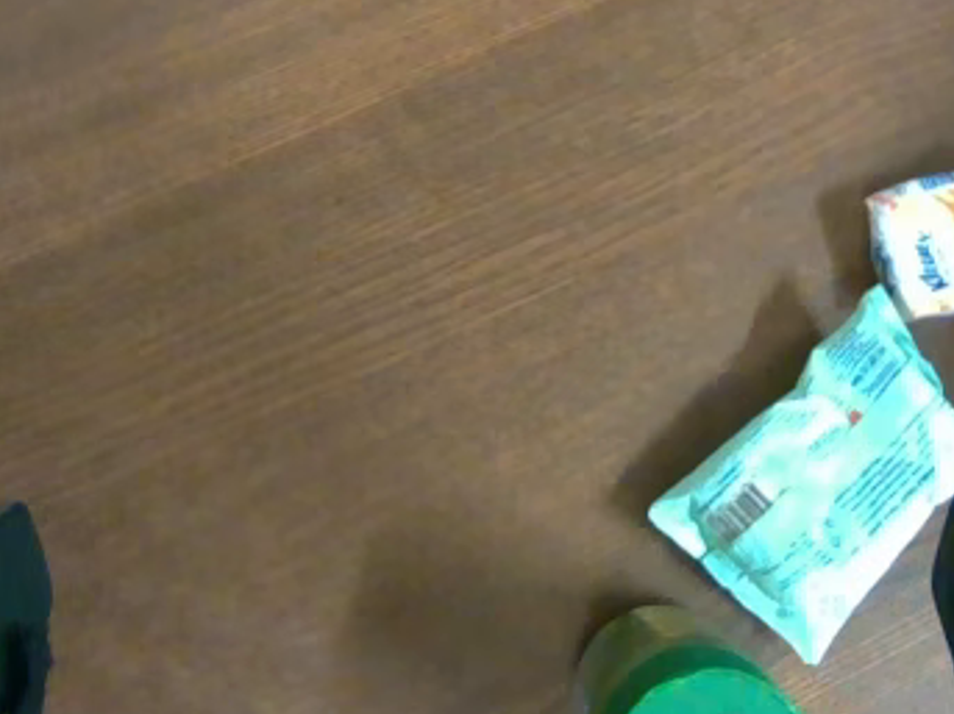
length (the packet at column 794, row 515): 4.4 in.
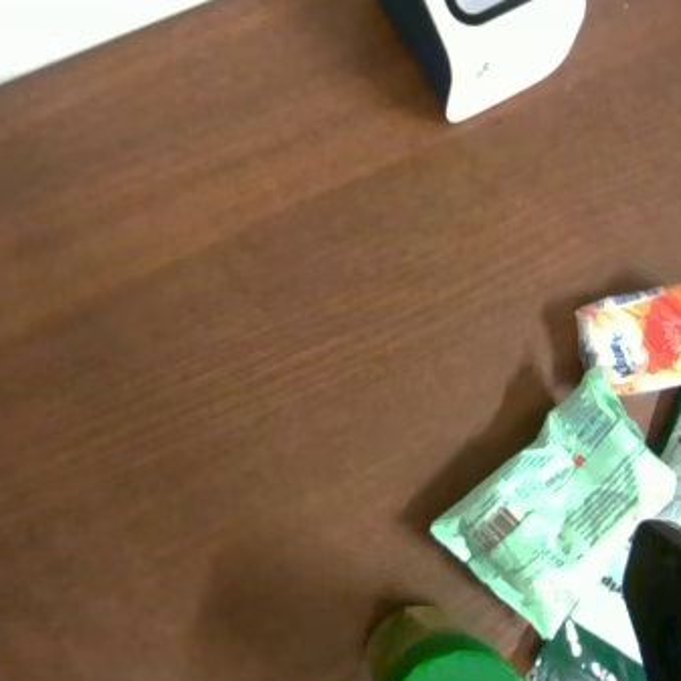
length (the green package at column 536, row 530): 4.4 in.
